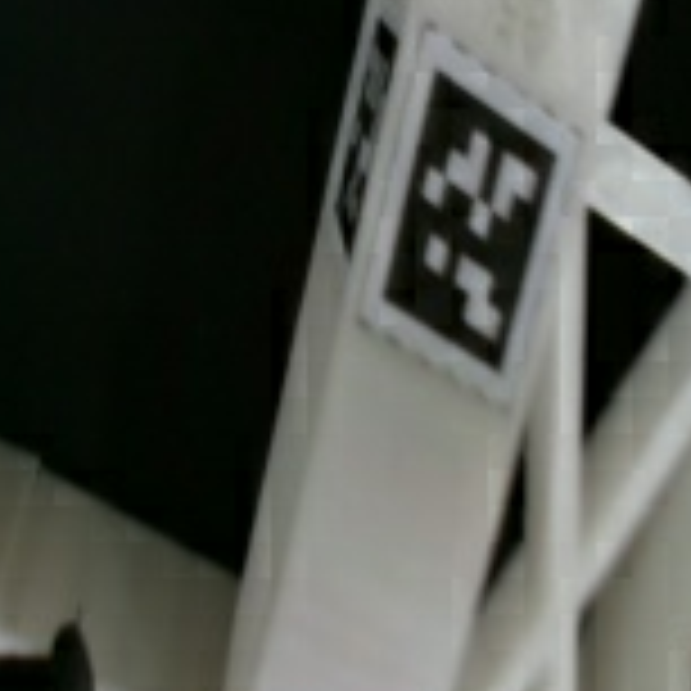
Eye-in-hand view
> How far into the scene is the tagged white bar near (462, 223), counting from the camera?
10.4 centimeters
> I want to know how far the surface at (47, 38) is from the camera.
13.3 centimeters
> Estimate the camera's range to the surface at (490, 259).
10.6 centimeters
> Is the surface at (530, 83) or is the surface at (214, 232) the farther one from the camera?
the surface at (214, 232)
